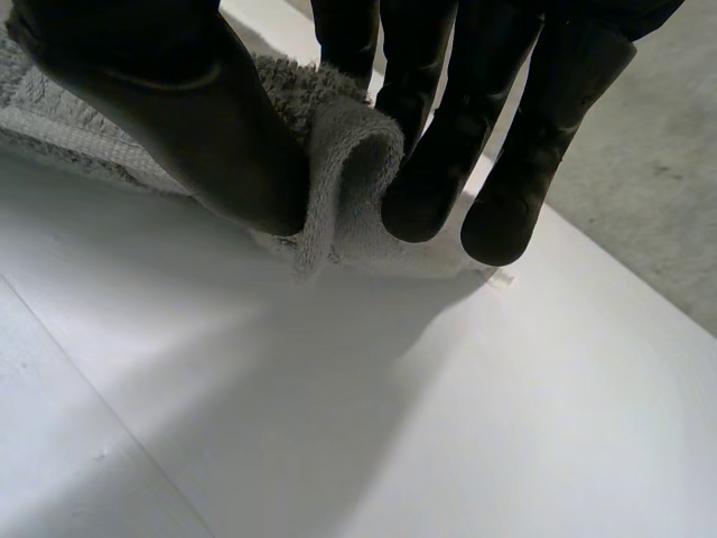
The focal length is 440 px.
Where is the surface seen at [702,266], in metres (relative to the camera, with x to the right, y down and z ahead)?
(0.398, 0.001, 0.499)

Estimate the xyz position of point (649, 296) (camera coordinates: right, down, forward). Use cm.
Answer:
(33.4, 3.5, 49.5)

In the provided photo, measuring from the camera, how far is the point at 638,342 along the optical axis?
0.391 meters

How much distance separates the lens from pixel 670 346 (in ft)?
1.375

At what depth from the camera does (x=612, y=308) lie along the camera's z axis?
1.392ft

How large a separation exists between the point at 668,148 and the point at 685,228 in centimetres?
9.3

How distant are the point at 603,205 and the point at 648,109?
11.4 cm

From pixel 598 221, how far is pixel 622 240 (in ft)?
0.116

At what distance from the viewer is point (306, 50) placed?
556mm

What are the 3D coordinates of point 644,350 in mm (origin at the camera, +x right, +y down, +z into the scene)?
(257, 75, 387)

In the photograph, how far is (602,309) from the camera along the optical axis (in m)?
0.411

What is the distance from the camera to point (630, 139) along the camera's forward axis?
0.498 m

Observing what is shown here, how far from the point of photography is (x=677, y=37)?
450mm

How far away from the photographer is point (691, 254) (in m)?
0.502

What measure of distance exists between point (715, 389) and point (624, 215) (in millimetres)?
216

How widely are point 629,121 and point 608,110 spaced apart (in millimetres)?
25

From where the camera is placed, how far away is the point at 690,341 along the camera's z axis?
0.459 meters
